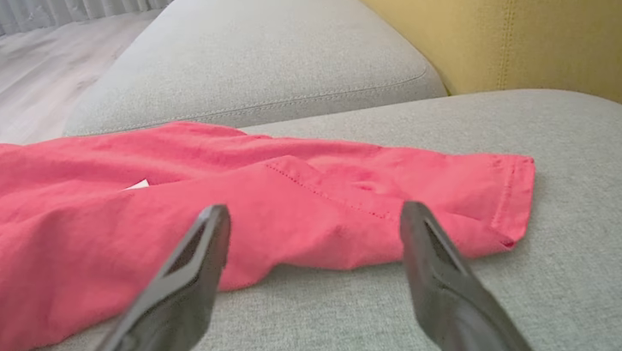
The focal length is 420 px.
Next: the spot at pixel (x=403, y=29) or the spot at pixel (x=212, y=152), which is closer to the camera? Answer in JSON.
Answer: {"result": "spot at pixel (x=212, y=152)"}
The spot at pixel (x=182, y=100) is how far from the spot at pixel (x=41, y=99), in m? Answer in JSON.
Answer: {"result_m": 1.595}
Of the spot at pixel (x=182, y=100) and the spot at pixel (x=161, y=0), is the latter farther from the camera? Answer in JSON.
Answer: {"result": true}
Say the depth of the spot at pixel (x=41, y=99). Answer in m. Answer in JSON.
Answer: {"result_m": 1.797}
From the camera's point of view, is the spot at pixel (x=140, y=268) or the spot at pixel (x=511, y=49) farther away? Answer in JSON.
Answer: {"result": "spot at pixel (x=511, y=49)"}
